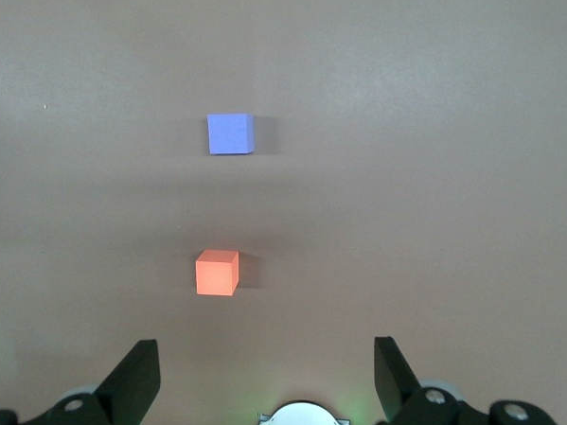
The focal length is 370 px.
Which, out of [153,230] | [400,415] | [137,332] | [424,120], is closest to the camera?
[400,415]

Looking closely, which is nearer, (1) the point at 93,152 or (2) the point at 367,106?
(2) the point at 367,106

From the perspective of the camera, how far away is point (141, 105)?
0.621m

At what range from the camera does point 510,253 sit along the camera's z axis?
620 mm

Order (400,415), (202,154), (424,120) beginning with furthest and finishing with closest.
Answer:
(202,154) → (424,120) → (400,415)

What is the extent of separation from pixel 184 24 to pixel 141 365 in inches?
22.96

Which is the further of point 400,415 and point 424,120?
point 424,120

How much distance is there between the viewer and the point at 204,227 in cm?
66.5

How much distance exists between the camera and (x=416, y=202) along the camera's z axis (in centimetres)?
61.6

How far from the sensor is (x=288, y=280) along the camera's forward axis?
0.674 m

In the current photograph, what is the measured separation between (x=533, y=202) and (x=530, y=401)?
0.395 m

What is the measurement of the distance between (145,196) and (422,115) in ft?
1.622

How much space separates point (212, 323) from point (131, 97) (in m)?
0.436

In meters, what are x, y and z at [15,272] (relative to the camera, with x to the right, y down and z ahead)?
(-0.527, 0.117, 0.725)

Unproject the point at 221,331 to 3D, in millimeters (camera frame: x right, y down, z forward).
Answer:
(-119, 232, 714)

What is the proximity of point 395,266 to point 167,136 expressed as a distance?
1.503 feet

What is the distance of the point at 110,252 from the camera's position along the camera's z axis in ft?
2.281

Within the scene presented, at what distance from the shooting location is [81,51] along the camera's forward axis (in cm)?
60.9

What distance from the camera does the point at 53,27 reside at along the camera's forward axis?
0.604m

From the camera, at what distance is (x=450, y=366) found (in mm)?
685

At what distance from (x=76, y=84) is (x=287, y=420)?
723 mm

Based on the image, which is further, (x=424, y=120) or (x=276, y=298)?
(x=276, y=298)

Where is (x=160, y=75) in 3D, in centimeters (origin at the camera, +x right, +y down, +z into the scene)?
(-20.4, -22.7, 60.6)
